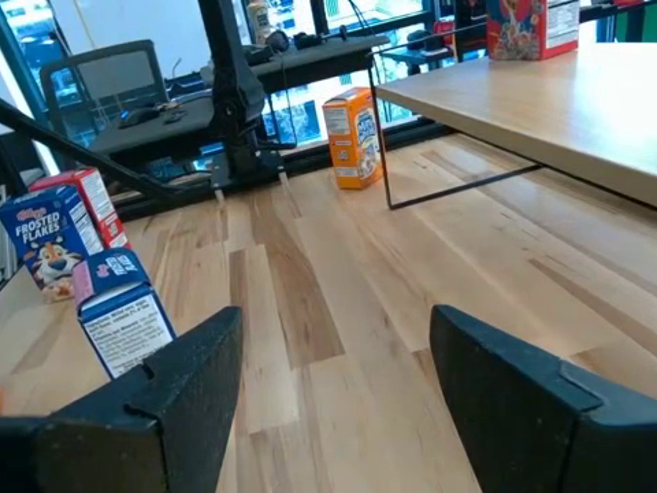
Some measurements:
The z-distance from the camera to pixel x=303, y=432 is 28.2 cm.
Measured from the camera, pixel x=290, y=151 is 79.9 cm away.
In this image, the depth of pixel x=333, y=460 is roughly 26.0 cm.
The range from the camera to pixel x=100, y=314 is 22.2 cm.
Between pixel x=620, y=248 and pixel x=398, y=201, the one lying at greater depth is pixel x=398, y=201.
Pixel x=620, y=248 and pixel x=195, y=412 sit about 42.0 cm from each other.
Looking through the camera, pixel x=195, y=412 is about 7.1 cm away.
